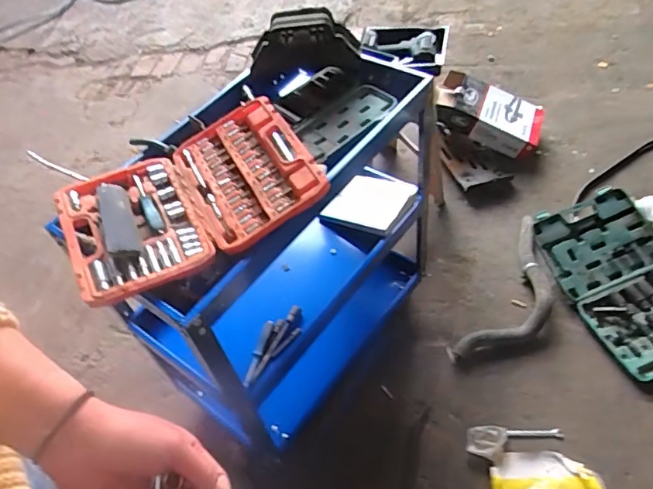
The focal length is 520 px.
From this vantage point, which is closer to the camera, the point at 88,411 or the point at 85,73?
the point at 88,411

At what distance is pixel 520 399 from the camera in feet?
4.124

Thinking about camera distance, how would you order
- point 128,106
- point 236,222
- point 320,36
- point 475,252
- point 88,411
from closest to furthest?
point 88,411, point 236,222, point 320,36, point 475,252, point 128,106

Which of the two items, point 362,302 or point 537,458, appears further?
point 362,302

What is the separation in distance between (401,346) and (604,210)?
0.713m

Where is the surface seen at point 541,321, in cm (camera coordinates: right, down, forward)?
(57.5, 20.7, 138.6)

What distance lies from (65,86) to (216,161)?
82.10 inches

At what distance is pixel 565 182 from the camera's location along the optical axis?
170.7 cm

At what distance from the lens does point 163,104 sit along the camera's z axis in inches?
91.85

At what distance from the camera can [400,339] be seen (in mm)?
1400

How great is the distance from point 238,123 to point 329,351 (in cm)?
72.8

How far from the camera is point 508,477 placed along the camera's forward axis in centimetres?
114.7

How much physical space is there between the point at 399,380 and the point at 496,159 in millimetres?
888

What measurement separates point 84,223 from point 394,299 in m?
0.894

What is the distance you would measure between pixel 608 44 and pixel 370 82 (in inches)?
66.68

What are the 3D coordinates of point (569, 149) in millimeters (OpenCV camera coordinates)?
(847, -330, 1800)

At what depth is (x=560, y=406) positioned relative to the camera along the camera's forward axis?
124.2cm

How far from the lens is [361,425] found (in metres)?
1.291

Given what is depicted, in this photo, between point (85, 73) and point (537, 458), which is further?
point (85, 73)

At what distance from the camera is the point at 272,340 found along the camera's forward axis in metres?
1.068

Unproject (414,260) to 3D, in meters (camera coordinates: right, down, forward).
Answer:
(0.244, 0.044, 1.444)

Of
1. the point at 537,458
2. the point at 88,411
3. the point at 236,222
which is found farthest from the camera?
the point at 537,458

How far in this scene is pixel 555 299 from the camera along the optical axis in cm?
142.0
